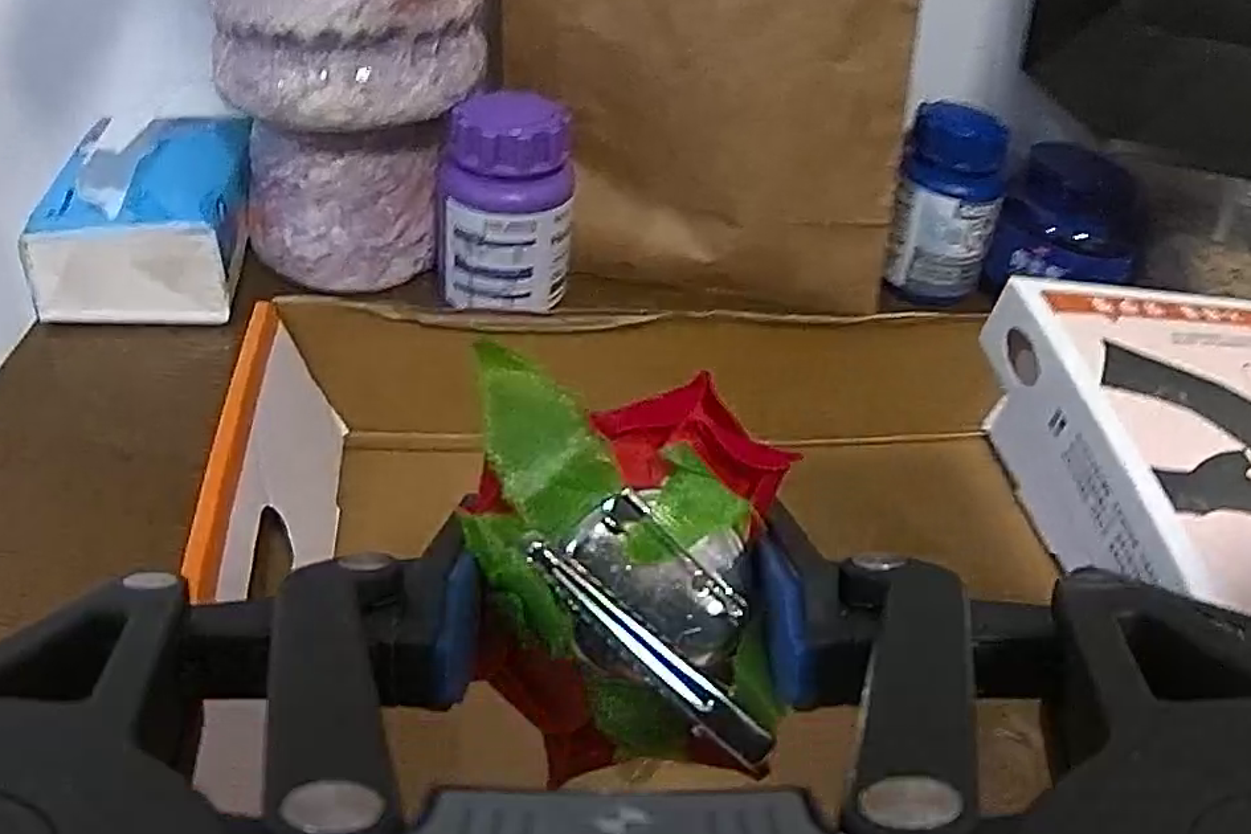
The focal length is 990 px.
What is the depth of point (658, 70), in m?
0.462
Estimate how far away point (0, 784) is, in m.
0.053
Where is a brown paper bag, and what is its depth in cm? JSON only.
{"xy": [719, 16], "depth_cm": 44.6}
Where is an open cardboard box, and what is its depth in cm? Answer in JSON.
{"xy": [395, 413], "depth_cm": 38.5}
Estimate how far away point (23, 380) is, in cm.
39.6
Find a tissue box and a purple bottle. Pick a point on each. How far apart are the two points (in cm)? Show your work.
Tissue box: at (137, 228), depth ≈ 41.6 cm
Purple bottle: at (503, 208), depth ≈ 43.9 cm
Difference in the image plane ≈ 17.1 cm
Depth difference = 43.9 − 41.6 = 2.3 cm
Straight-line distance = √(difference in the image plane² + depth difference²) = √(17.1² + 2.3²) = 17.3 cm
